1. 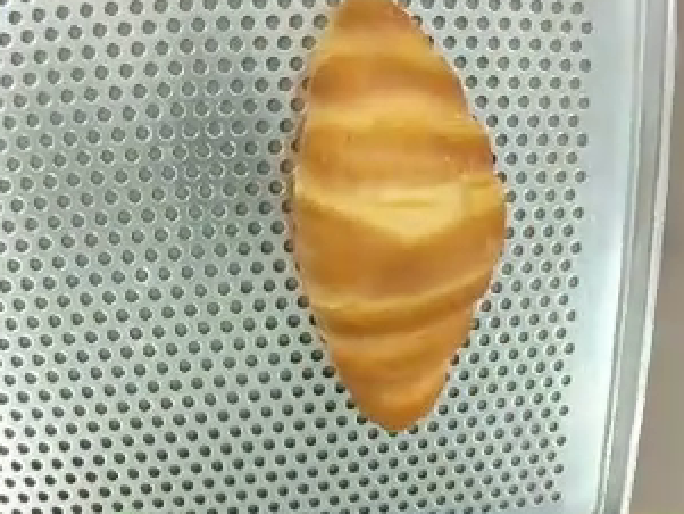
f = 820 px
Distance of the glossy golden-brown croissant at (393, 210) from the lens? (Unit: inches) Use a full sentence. The z-distance from the camera to the glossy golden-brown croissant at (393, 210) is 9.4 inches.
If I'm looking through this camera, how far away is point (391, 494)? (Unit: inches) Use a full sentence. The image puts point (391, 494) at a depth of 12.7 inches.
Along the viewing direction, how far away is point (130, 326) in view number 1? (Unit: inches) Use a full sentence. From the lens, point (130, 326) in view number 1 is about 11.2 inches away.
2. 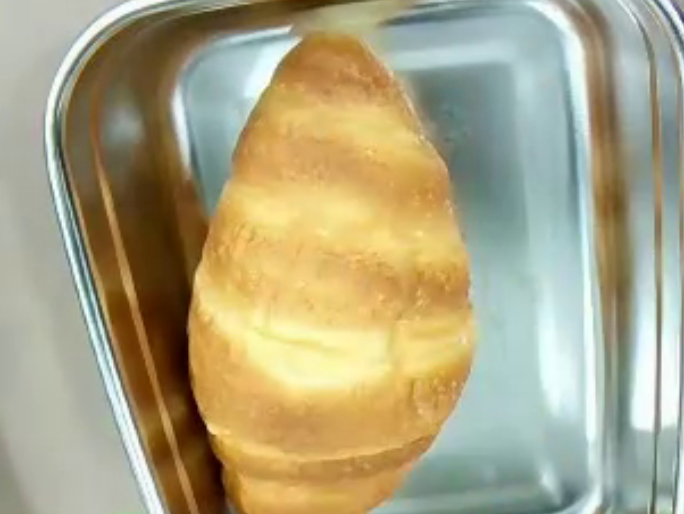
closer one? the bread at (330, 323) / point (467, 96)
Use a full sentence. Measured from the camera, the closer of the bread at (330, 323) and point (467, 96) is the bread at (330, 323).
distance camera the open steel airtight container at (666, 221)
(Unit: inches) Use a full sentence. The camera sees the open steel airtight container at (666, 221) at a depth of 6.4 inches.
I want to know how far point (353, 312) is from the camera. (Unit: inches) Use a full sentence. In this image, the depth of point (353, 312) is roughly 6.8 inches.
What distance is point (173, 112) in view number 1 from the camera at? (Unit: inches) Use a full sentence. Point (173, 112) in view number 1 lies at roughly 10.7 inches from the camera.
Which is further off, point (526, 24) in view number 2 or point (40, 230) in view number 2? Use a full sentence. Of point (526, 24) in view number 2 and point (40, 230) in view number 2, the one with the larger depth is point (40, 230) in view number 2.
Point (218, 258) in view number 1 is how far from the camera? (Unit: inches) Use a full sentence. The range from the camera to point (218, 258) in view number 1 is 11.2 inches.
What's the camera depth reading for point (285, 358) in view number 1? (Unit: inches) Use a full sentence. Relative to the camera, point (285, 358) in view number 1 sits at a depth of 11.7 inches.
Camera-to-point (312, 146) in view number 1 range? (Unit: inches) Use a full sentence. Point (312, 146) in view number 1 is at a depth of 9.8 inches.
